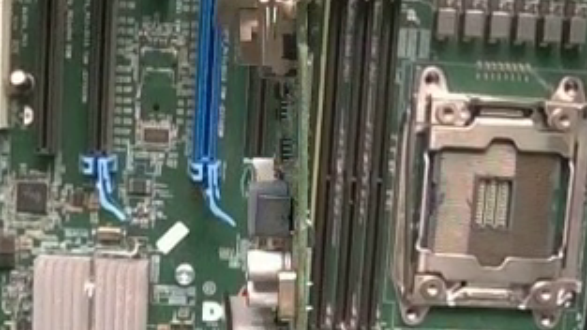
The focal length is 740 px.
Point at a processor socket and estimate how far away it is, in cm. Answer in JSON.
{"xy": [494, 167], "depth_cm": 29.1}
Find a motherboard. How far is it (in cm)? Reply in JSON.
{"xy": [436, 158], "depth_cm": 29.0}
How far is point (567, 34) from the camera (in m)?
0.286
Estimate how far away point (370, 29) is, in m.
0.284
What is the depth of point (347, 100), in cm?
28.7
